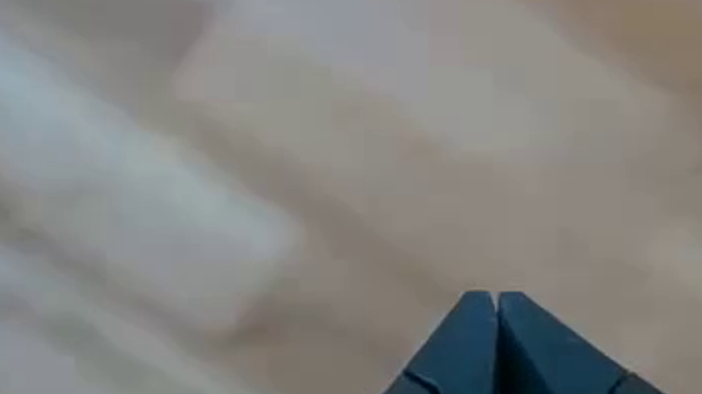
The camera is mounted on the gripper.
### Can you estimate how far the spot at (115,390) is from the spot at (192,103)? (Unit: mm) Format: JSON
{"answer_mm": 80}

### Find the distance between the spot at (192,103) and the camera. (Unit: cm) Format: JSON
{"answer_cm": 18.7}

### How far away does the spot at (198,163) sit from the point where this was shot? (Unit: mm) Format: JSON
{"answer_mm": 186}

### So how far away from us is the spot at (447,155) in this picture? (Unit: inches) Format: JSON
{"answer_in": 7.2}

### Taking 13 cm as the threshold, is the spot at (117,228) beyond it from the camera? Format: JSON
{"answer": true}

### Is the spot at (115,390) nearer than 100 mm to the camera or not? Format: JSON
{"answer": false}

